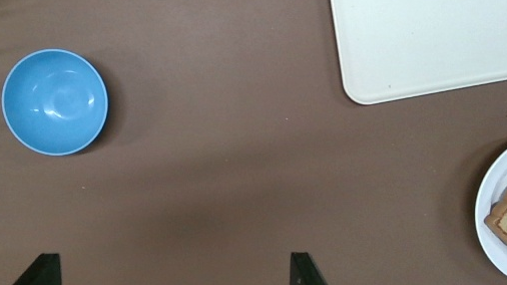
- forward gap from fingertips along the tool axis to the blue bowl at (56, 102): 0.365 meters
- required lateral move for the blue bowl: Left
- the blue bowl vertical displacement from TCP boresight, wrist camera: Up: 0.045 meters
